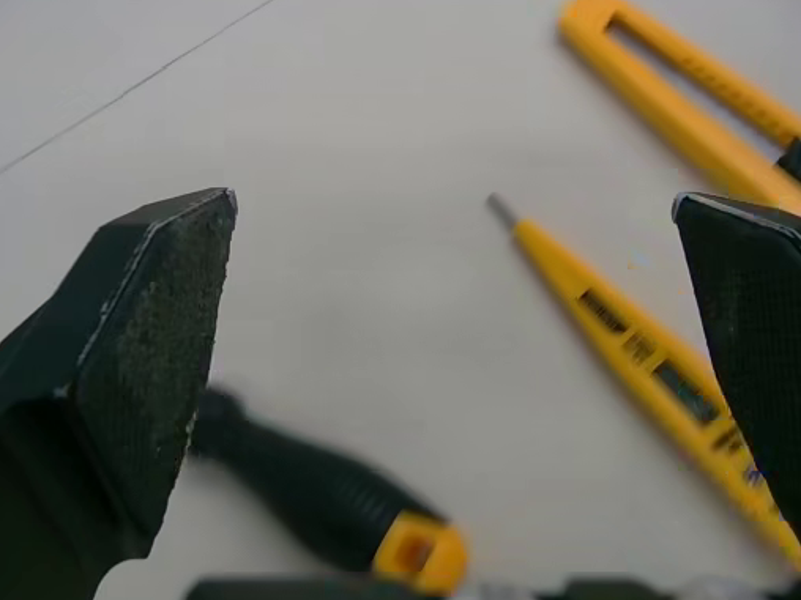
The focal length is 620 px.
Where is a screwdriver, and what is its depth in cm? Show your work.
Pixel: (336, 503)
Opposite edges: (303, 543), (348, 455)
Span in pixels = √((348 - 303)² + (543 - 455)²) = 99 px
True span ≈ 2.5 cm
Distance from the camera = focal length × true span / span in pixels = 620 × 2.5 / 99 = 15.7 cm
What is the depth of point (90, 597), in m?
0.07
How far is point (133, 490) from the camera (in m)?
0.06
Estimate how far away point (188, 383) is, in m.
0.08
